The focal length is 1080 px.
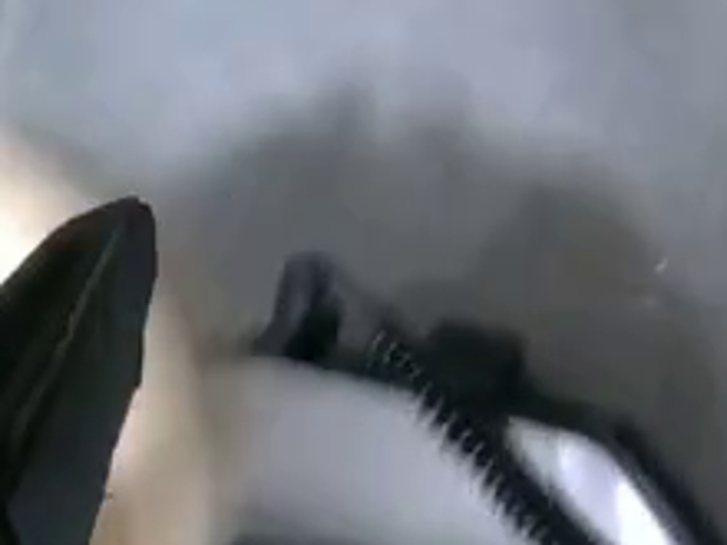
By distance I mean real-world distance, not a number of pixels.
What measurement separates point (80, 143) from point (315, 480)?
1.394 ft

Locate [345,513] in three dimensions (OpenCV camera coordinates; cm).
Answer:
(-0.8, 12.1, 54.8)

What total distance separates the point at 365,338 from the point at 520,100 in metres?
0.246

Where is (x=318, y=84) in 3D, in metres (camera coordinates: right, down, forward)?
(-0.030, -0.136, 0.787)

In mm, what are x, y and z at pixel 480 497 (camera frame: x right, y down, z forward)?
(57, 107, 513)

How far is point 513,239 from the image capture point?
2.457 ft

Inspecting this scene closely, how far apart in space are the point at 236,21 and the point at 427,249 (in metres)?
0.219

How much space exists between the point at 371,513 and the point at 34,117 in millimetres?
494

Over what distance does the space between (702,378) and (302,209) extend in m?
0.311

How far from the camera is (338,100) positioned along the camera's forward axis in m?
0.783

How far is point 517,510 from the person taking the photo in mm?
504

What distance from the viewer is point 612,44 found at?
2.307 ft

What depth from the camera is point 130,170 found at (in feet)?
2.804

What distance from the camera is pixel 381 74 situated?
0.768m

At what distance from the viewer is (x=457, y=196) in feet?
2.494

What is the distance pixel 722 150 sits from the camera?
2.249 ft

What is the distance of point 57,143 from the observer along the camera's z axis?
2.883 feet
